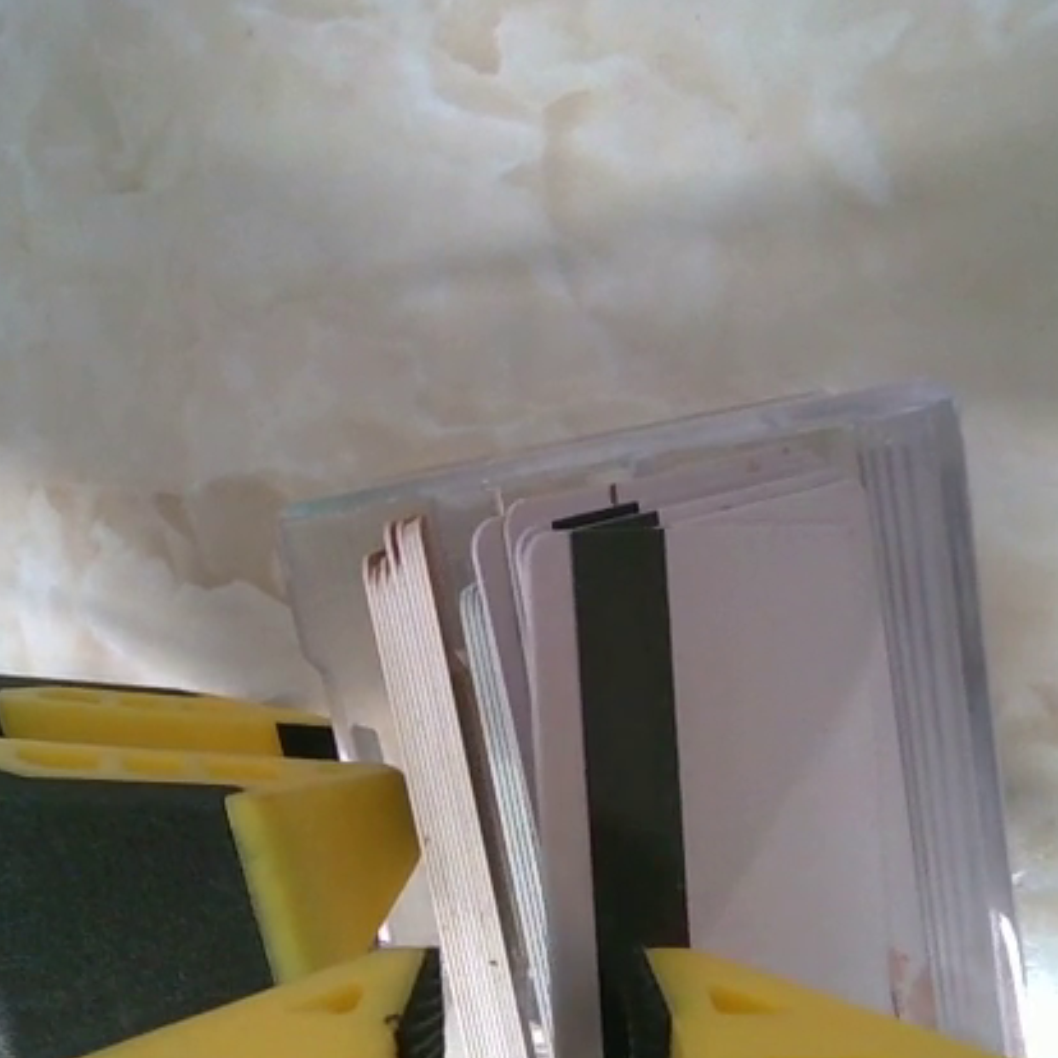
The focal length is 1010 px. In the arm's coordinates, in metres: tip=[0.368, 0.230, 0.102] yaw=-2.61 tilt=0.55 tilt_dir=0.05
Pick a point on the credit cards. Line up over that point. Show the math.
Credit cards: pixel (739, 734)
Going straight down, the gripper lands at: (563, 970)
Gap right in the image ~ 0.012 m
Gap up in the image ~ 0.020 m
Image right, in the arm's axes = (cos(yaw), sin(yaw)) = (cos(-2.61), sin(-2.61)) = (-0.862, -0.507)
Image up, in the arm's axes = (-sin(yaw), cos(yaw)) = (0.507, -0.862)
Move = gap right * image right + gap up * image up = 0.012 * (-0.862, -0.507) + 0.020 * (0.507, -0.862) = (0.000, -0.023) m
Target = tip + move = (0.368, 0.230) + (0.000, -0.023) = (0.368, 0.207) m
Length of the move = sqrt(0.000**2 + (-0.023)**2) = 0.023 m
Already lined up (within 0.02 m)? 0.023 >= 0.02, so no
